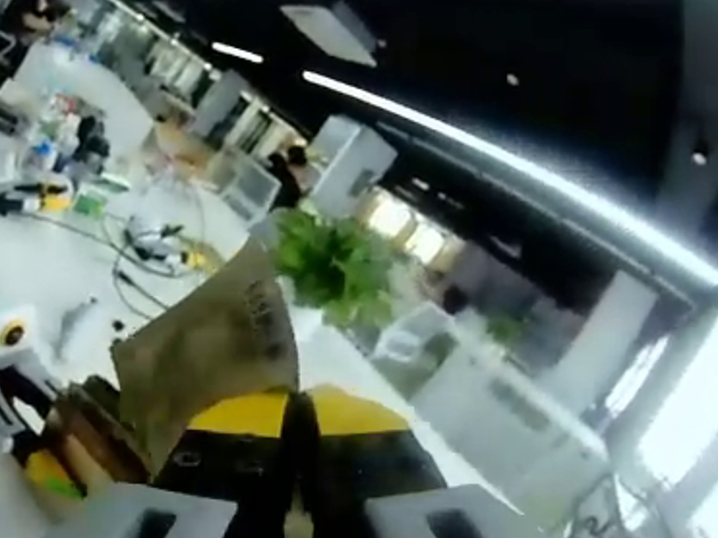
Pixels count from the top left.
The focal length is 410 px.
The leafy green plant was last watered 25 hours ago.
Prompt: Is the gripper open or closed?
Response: closed, or nearly closed

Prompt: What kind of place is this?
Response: an office or workshop

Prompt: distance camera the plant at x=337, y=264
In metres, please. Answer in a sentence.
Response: Relative to the camera, the plant at x=337, y=264 sits at a depth of 0.94 meters.

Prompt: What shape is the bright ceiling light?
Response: a long, straight strip

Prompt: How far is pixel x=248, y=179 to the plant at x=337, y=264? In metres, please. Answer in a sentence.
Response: Measured in 3D, the distance from pixel x=248, y=179 to the plant at x=337, y=264 is 2.89 meters.

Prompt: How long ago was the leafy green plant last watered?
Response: 25 hours ago

